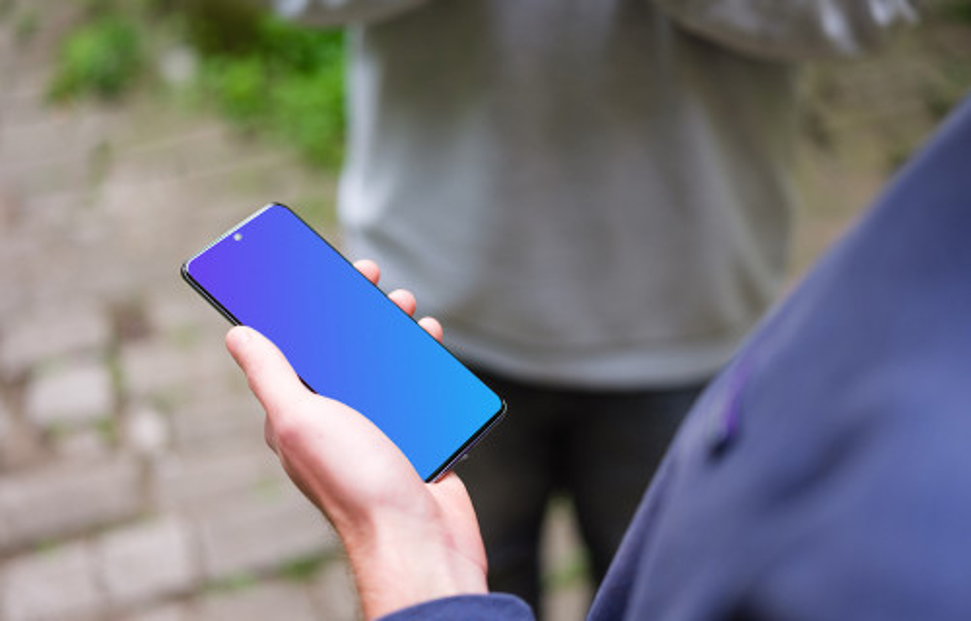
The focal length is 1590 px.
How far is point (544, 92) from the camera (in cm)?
83.5
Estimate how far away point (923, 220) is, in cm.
53.7
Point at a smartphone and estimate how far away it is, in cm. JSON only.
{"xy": [346, 336], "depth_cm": 72.3}
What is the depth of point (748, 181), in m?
0.88
